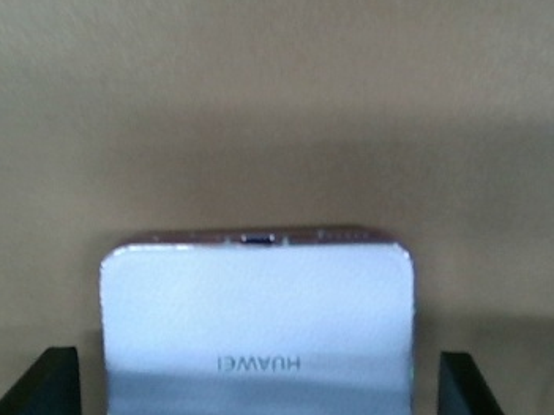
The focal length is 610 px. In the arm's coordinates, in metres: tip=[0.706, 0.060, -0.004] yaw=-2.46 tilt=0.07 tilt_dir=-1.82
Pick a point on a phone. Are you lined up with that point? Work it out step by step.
Phone: at (256, 381)
Where the gripper would land: (265, 366)
Offset right in the picture ≈ -0.001 m
Offset up in the picture ≈ 0.006 m (measured parallel to the ground, though from here the point appears below the landing spot)
Picture right, in the arm's axes = (cos(yaw), sin(yaw)) = (cos(-2.46), sin(-2.46)) = (-0.777, -0.630)
Picture up, in the arm's axes = (-sin(yaw), cos(yaw)) = (0.630, -0.777)
Move = offset right × picture right + offset up × picture up = -0.001 × (-0.777, -0.630) + 0.006 × (0.630, -0.777) = (0.005, -0.004) m
Target = tip + move = (0.706, 0.060) + (0.005, -0.004) = (0.711, 0.056) m
Distance to move = √(0.005² + (-0.004)²) = 0.006 m
Lined up (within 0.02 m)? 0.006 < 0.02, so yes
